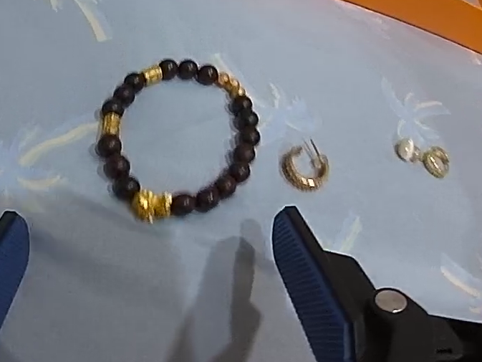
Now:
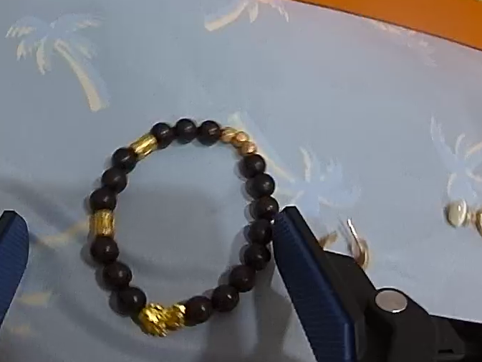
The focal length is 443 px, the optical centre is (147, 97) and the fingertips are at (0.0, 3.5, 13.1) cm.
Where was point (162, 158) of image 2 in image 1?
[166, 86]
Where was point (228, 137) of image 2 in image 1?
[223, 81]
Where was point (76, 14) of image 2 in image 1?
out of view
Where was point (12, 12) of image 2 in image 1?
out of view
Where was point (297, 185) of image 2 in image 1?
[267, 110]
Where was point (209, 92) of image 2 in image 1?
[196, 37]
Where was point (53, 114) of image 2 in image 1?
[65, 43]
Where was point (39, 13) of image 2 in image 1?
out of view
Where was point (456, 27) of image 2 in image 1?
[410, 11]
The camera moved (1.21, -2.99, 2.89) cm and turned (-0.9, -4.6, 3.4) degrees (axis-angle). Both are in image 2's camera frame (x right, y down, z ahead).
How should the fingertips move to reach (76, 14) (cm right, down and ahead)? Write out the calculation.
Same point in image 1: out of view, so can't triangulate
Depth by eye ≈ 18.7 cm
Right of the camera = (x - centre x) * depth / focal length = (76 - 147) * 18.7 / 443 = -3.0 cm
Down from the camera = (y - centre y) * depth / focal length = (14 - 97) * 18.7 / 443 = -3.5 cm
From the fingertips = (right, down, depth) - fingertips = (-3.0, -3.5, 18.7) - (0.0, 3.5, 13.1) = (-3.0, -7.0, 5.6) cm
Is that point where the fingertips would close? no
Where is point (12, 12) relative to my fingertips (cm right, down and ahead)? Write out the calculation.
Same point in image 1: out of view, so can't triangulate
Depth by eye ≈ 18.6 cm
Right of the camera ≈ -5.9 cm
Down from the camera ≈ -3.8 cm
From the fingertips = (right, down, depth) - fingertips = (-5.9, -3.8, 18.6) - (0.0, 3.5, 13.1) = (-5.9, -7.3, 5.5) cm
Is that point where the fingertips would close? no
